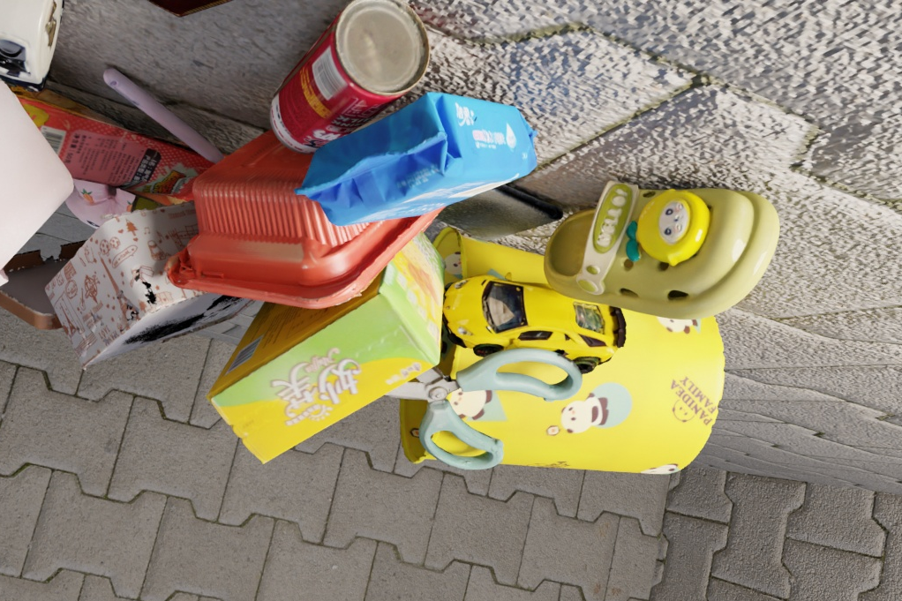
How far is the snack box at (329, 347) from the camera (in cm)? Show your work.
Edge pixels: (208, 400), (442, 267)
True span ≈ 21.2 cm
Span in pixels = √((442 - 208)² + (400 - 267)²) = 269 px
Focal length ≈ 810 px
Depth = focal length × true span / span in pixels = 810 × 21.2 / 269 = 63.8 cm
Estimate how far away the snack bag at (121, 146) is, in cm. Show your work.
Edge pixels: (16, 93), (205, 170)
True span ≈ 18.3 cm
Span in pixels = √((205 - 16)² + (170 - 93)²) = 204 px
Depth = focal length × true span / span in pixels = 810 × 18.3 / 204 = 72.7 cm
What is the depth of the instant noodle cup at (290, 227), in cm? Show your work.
Edge pixels: (192, 183), (381, 272)
True span ≈ 14.8 cm
Span in pixels = √((381 - 192)² + (272 - 183)²) = 209 px
Depth = focal length × true span / span in pixels = 810 × 14.8 / 209 = 57.4 cm
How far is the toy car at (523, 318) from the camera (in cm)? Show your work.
Edge pixels: (443, 305), (625, 342)
True span ≈ 15.1 cm
Span in pixels = √((625 - 443)² + (342 - 305)²) = 186 px
Depth = focal length × true span / span in pixels = 810 × 15.1 / 186 = 65.8 cm
